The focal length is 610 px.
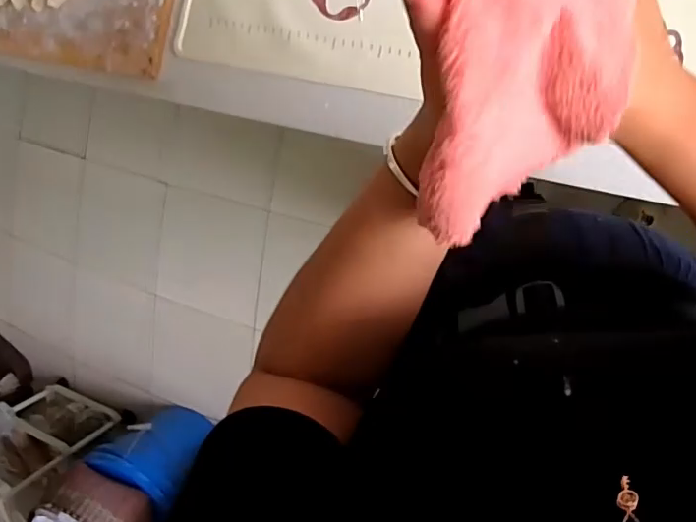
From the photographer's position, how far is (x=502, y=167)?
0.246 meters

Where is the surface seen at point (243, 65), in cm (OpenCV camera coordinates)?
(-11.6, -19.9, 61.0)

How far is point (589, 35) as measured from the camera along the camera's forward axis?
205 millimetres

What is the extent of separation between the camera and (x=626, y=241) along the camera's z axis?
0.416 metres

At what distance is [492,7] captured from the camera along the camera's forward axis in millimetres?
189

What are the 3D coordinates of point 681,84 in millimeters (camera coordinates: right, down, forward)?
(154, -80, 240)

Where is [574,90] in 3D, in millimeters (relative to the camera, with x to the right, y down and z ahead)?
(91, -69, 225)

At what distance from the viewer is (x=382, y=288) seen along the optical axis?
1.044ft

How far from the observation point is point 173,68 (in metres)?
0.639

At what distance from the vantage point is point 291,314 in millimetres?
353

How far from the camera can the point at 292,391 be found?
0.330 metres

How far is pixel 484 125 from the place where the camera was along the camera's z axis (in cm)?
21.7
